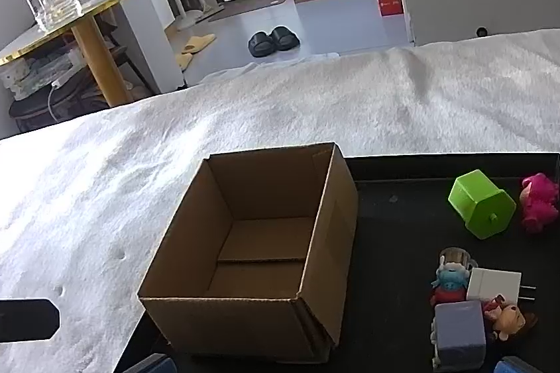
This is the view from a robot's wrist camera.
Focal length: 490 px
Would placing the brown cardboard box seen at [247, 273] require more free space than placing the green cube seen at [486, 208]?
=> yes
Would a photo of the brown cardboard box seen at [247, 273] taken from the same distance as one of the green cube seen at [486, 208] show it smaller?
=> no
